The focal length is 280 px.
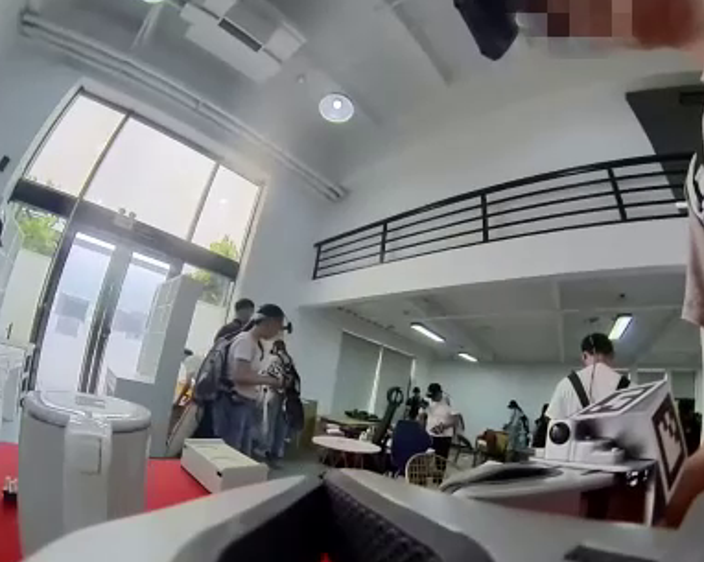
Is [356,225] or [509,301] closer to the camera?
[509,301]

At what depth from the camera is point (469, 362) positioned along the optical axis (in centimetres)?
568.4

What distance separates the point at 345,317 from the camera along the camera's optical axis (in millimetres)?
5042

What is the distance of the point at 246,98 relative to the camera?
368.3cm

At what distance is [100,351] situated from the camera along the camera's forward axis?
2.402m

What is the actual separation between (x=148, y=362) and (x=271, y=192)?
306.3cm

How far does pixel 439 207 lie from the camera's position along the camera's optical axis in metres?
3.636

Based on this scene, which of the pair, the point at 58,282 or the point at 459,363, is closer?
the point at 58,282

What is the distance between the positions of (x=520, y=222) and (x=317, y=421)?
3807mm

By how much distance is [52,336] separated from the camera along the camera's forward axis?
204.0 cm

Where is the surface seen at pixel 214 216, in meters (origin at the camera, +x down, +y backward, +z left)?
(-0.977, -3.682, 1.893)

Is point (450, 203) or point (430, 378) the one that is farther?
point (430, 378)

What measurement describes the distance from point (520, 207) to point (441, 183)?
1.111 metres

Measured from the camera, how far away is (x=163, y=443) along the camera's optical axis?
1.870m

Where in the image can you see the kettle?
[85,465]

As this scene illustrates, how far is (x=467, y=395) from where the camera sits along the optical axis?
17.571 ft

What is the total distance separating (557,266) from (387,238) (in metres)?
2.162

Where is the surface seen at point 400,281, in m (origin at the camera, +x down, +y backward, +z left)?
(-0.007, -3.574, -0.616)
